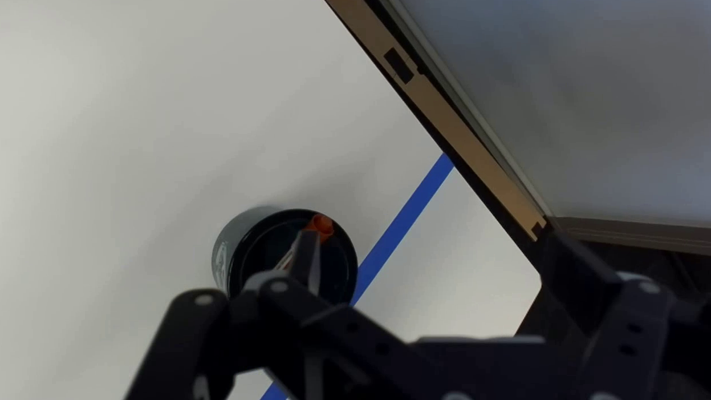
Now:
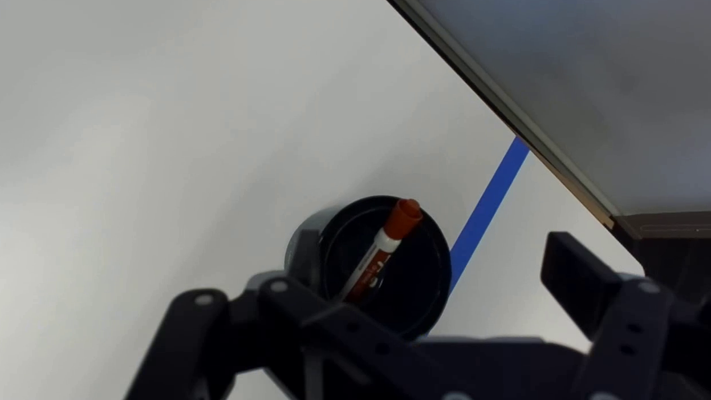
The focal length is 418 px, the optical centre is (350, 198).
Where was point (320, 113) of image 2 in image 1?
[258, 120]
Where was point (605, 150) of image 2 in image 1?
[546, 156]
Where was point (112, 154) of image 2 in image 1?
[49, 145]
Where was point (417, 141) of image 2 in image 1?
[349, 153]
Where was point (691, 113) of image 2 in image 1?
[621, 134]
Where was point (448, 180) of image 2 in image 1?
[374, 190]
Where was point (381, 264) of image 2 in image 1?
hidden
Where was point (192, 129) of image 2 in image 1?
[131, 127]
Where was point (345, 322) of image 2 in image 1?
on the gripper
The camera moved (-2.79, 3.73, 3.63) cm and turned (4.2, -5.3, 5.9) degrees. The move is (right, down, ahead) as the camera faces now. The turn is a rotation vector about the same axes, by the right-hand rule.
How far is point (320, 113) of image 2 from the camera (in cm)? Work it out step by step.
In image 1: (258, 120)
Lens distortion: small
Without the rotation = (258, 120) rotated by (-4.2, 5.3, -5.9) degrees = (293, 160)
Parallax in y = 160 - 113 = 47 px
Pixels from centre = 160 - 198 = -38 px
Depth = (focal length · move down - pixels from centre · move ahead) / parallax = (418 · 3.73 - (-38) · 3.63) / 47 = (1559.14 - (-137.94)) / 47 = 1697.08 / 47 = 36.1 cm
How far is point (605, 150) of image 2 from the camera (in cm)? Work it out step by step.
In image 1: (546, 156)
Lens distortion: small
Without the rotation = (546, 156) rotated by (-4.2, 5.3, -5.9) degrees = (590, 163)
Parallax in x = 590 - 605 = -15 px
Pixels from centre = 590 - 350 = 240 px
Depth = (focal length · move right - pixels from centre · move ahead) / parallax = (418 · (-2.79) - 240 · 3.63) / (-15) = (-1166.22 - 871.2) / (-15) = -2037.42 / (-15) = 135.8 cm
